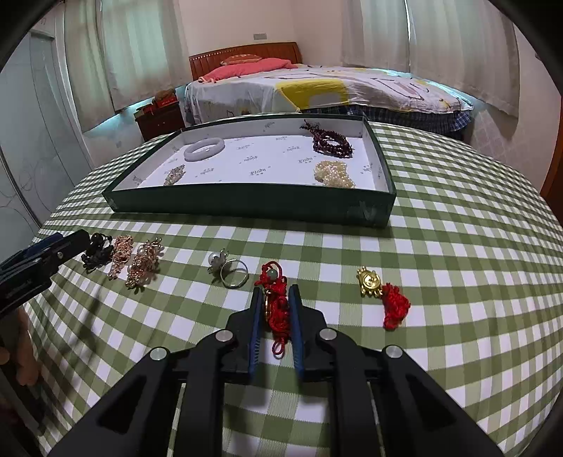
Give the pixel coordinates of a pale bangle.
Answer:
[204,149]

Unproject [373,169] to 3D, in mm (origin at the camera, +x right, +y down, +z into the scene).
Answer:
(108, -78, 209)

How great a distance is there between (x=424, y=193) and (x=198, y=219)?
0.764ft

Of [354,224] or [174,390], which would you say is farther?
[354,224]

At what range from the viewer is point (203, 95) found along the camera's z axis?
115.7cm

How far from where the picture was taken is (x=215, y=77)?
1.527 meters

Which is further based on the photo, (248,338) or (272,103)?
(272,103)

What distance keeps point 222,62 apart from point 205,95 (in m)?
1.153

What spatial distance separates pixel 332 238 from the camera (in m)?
0.159

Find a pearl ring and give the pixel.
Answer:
[228, 269]

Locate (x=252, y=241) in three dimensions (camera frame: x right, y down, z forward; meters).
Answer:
(-0.017, 0.000, 0.167)

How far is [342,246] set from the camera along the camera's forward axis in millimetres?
153

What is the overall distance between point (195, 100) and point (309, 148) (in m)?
1.688

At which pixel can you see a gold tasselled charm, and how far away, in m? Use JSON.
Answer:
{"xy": [381, 295], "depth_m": 0.119}

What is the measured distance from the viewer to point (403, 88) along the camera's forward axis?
0.667 m

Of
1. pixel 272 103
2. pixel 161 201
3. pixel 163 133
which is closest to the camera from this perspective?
pixel 161 201

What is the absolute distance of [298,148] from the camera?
0.273 m

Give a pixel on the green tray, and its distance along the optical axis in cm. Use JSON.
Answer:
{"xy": [253, 207], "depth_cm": 17.6}

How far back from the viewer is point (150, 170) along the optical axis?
296mm

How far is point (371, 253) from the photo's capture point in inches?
5.69

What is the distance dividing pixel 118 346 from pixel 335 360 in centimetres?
14.8
